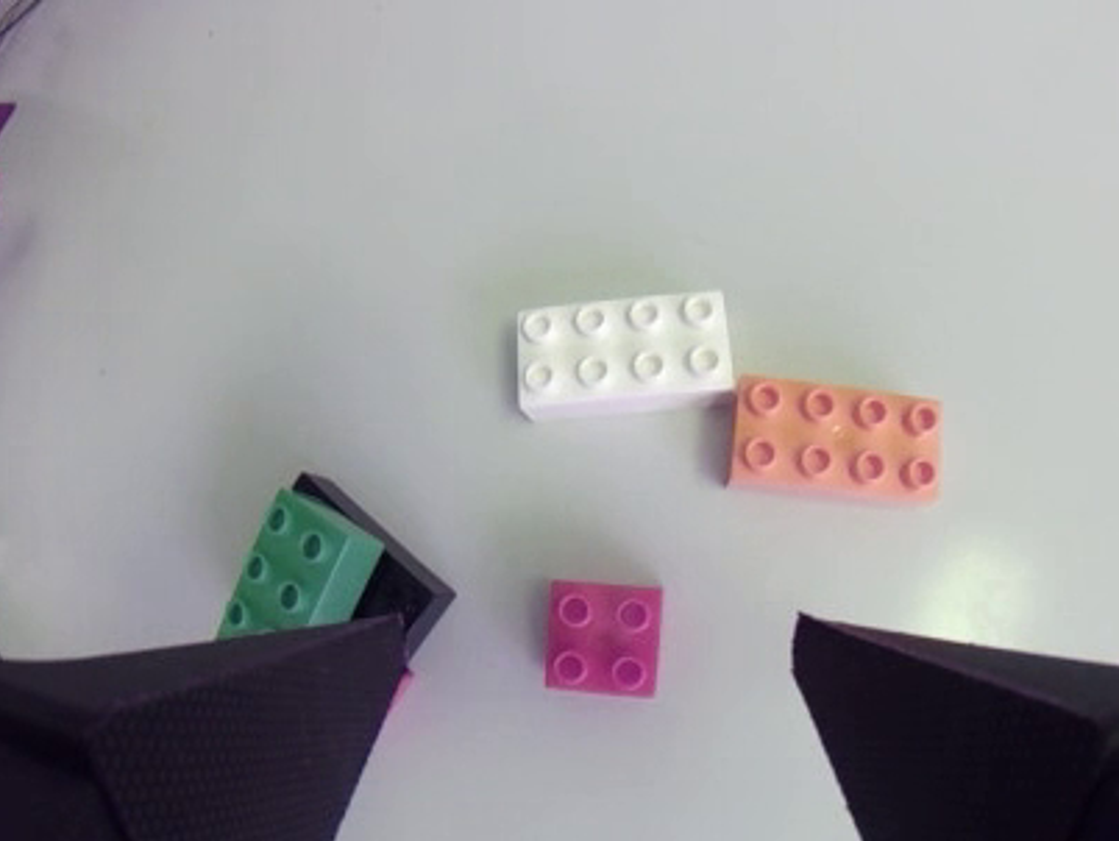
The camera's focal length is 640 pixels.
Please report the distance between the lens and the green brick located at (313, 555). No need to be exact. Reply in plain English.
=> Depth: 6 inches.
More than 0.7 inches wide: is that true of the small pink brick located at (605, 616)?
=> yes
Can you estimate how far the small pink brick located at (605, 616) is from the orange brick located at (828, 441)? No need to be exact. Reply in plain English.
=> I get 3 inches.
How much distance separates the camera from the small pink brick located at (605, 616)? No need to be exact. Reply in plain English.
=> Maybe 7 inches.
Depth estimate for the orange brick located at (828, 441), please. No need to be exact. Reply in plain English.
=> 7 inches.
